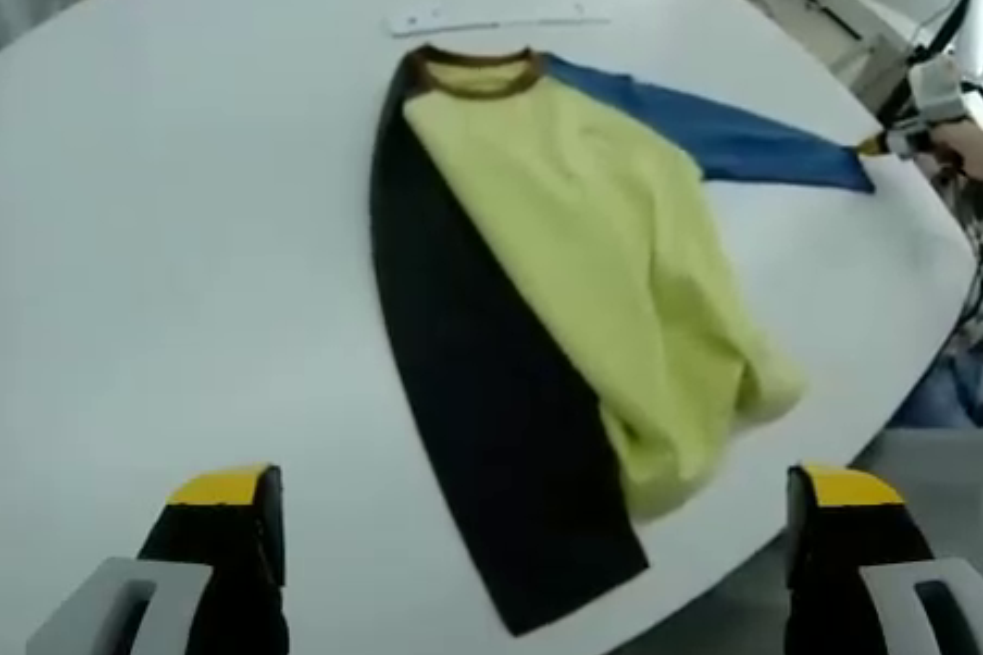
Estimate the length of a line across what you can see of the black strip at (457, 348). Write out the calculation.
Actual span: about 8.7 cm
Endpoints: (401, 371), (536, 317)
Span in the image = sqrt((536 - 401)^2 + (371 - 317)^2) = 145 px
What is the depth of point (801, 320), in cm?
33.6
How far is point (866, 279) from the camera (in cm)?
38.2
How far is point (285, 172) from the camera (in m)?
0.324
